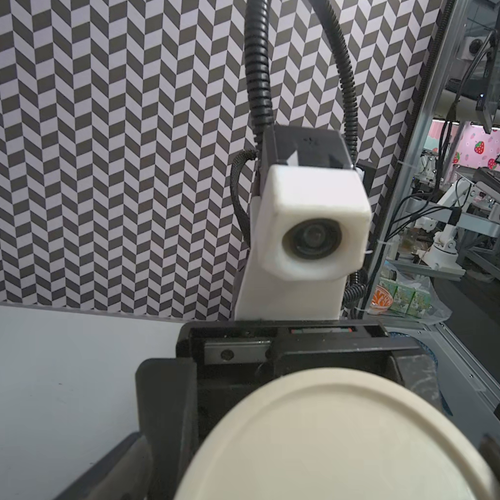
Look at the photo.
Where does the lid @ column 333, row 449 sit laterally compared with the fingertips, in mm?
right by 10
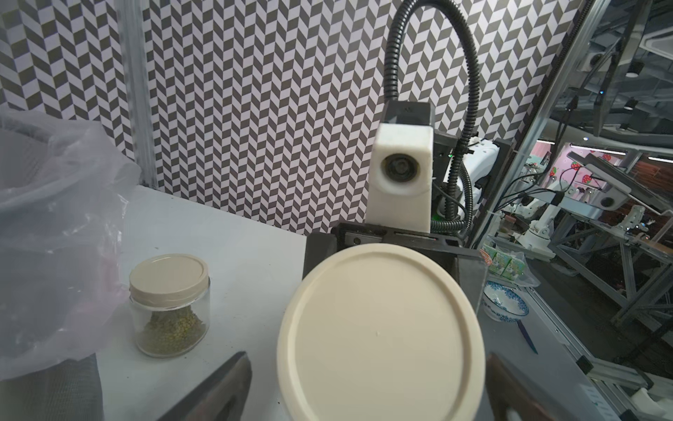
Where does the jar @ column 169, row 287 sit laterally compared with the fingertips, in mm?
left by 216
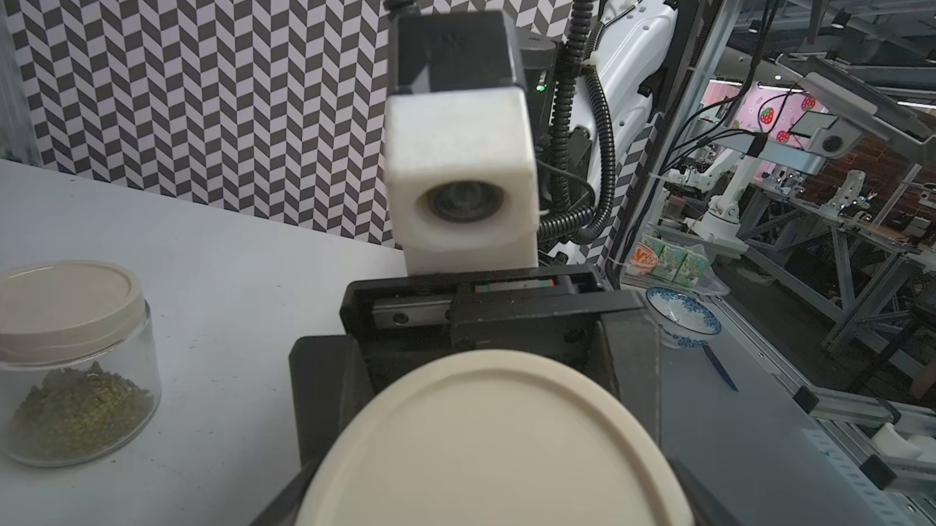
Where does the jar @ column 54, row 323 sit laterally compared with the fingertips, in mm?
left by 237
